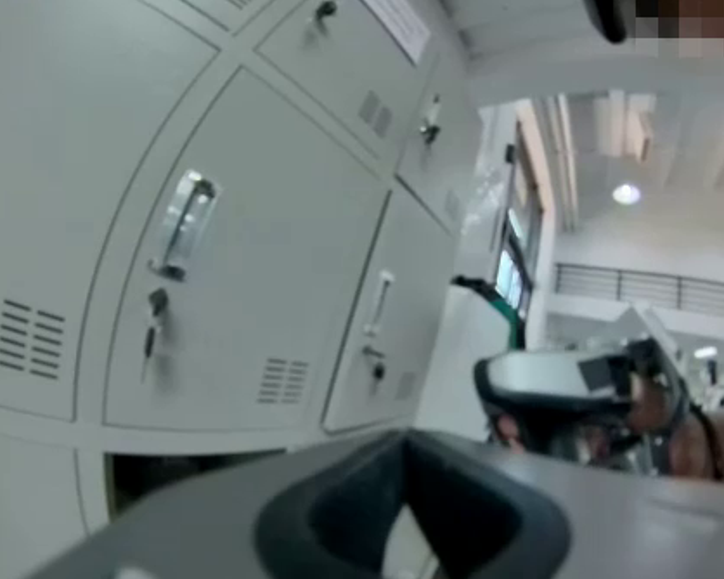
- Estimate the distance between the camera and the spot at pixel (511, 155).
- Roughly 206.9 cm.
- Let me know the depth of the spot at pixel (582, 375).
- Roughly 10.5 cm.
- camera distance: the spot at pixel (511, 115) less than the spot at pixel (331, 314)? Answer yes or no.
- No.
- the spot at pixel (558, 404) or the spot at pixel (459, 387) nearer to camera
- The spot at pixel (558, 404).
